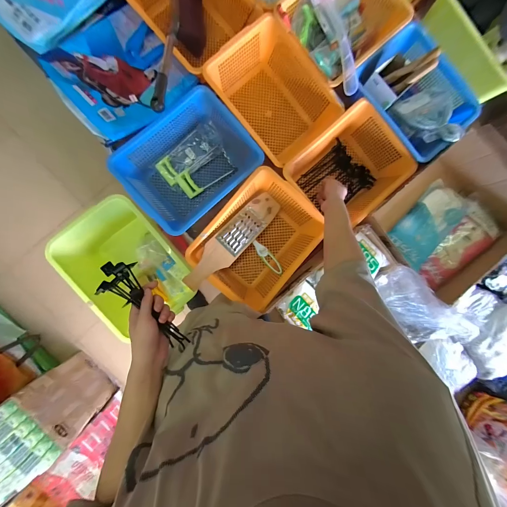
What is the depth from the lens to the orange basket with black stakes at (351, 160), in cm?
76.3
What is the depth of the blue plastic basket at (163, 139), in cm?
71.1
